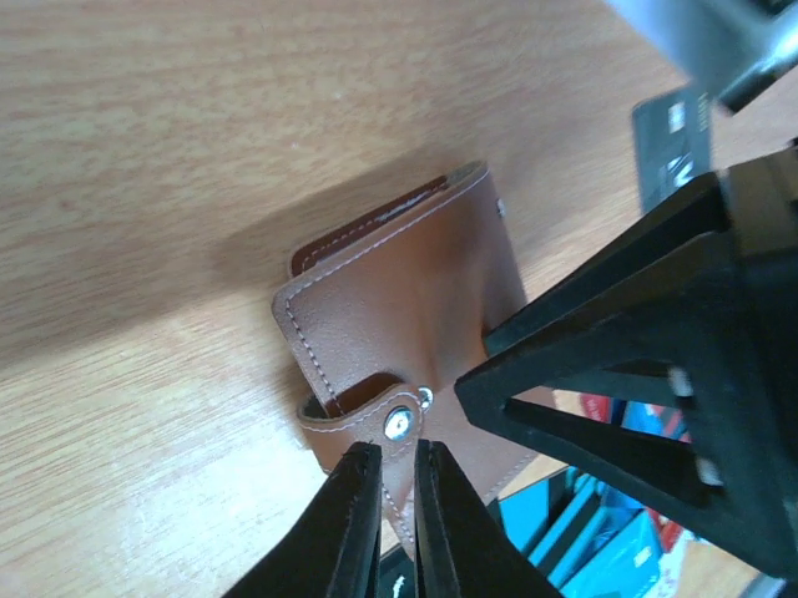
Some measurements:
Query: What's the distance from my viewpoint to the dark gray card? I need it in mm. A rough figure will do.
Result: 208 millimetres
